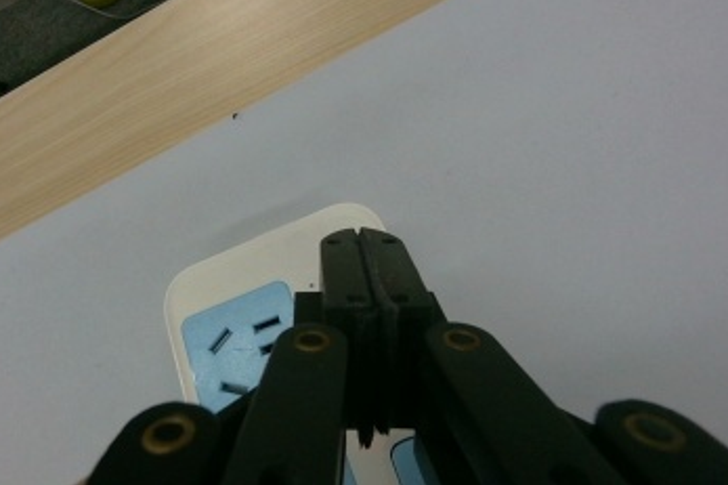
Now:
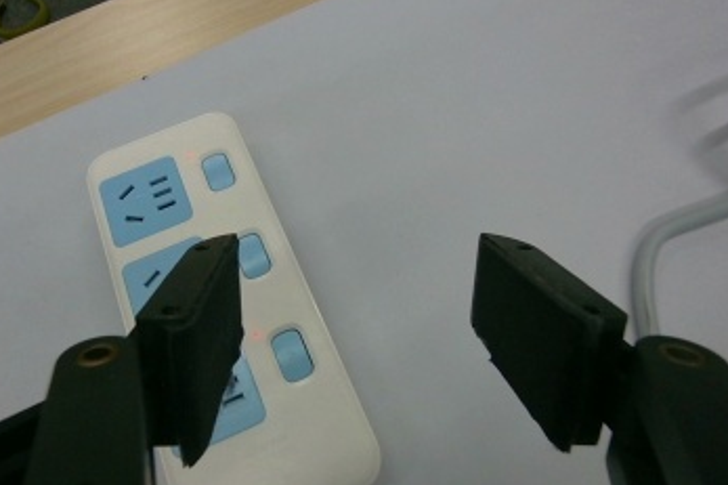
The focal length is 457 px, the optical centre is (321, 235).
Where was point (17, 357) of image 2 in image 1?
out of view
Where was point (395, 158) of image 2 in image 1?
[633, 259]
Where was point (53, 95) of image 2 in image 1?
[124, 131]
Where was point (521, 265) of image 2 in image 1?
on the gripper
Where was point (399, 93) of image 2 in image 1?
[634, 139]
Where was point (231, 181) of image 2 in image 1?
hidden
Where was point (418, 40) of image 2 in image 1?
[663, 40]
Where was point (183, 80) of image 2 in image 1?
[289, 120]
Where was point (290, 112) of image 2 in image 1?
[451, 172]
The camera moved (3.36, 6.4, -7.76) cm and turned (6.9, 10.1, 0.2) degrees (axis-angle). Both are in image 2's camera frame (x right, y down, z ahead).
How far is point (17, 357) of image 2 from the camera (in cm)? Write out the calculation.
Same point in image 1: out of view, so can't triangulate
Depth by eye: about 20.0 cm
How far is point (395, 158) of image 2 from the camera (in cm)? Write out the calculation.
Same point in image 1: (633, 259)
Lens distortion: small
Without the rotation = (633, 259) rotated by (-6.9, -10.1, -0.2) degrees = (530, 309)
Shift in y = 309 - 158 = 151 px
Pixels from centre = 309 - 235 = 74 px
Depth = (focal length * move down - pixels from centre * move ahead) / shift = (457 * 6.4 - 74 * (-7.76)) / 151 = (2924.8 - (-574.24)) / 151 = 3499.04 / 151 = 23.2 cm
